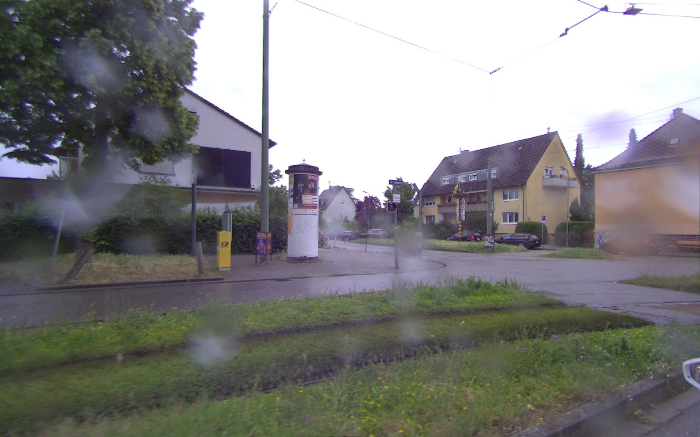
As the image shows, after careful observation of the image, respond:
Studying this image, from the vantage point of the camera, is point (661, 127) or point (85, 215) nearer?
point (85, 215)

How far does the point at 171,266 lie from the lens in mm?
11813

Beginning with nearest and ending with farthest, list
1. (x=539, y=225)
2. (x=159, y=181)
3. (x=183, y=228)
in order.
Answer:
(x=183, y=228), (x=159, y=181), (x=539, y=225)

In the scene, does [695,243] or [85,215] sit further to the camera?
[695,243]

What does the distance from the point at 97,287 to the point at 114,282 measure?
378 mm

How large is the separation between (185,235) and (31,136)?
6901 mm

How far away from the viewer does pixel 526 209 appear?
42399 mm

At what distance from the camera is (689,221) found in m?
27.0

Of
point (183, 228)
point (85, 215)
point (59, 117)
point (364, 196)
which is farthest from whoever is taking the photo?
point (364, 196)

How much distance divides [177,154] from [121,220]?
18.4 feet

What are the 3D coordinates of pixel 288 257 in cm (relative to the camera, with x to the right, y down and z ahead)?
(-275, 152, 1554)

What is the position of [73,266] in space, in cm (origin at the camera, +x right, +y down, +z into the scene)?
(-728, 113, 938)

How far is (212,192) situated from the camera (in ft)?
73.9

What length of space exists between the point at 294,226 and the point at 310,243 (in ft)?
3.14

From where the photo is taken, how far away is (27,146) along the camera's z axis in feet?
38.6

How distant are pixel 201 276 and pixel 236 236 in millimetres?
8177

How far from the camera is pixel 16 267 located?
416 inches

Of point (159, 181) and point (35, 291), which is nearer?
point (35, 291)

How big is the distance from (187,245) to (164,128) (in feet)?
22.4

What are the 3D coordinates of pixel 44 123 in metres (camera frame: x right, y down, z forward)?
(-10.78, -3.29, 12.56)

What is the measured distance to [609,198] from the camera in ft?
102

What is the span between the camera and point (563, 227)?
33783 mm

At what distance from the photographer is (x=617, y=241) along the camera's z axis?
27.0m
